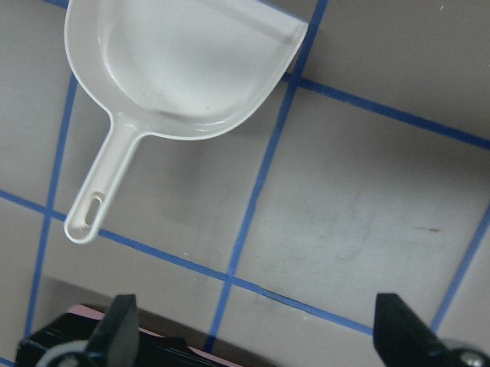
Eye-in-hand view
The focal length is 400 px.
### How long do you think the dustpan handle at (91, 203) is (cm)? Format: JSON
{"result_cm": 12.5}

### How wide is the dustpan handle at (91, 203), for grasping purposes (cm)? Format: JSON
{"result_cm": 3.0}

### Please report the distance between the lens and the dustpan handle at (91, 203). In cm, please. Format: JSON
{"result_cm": 39.9}

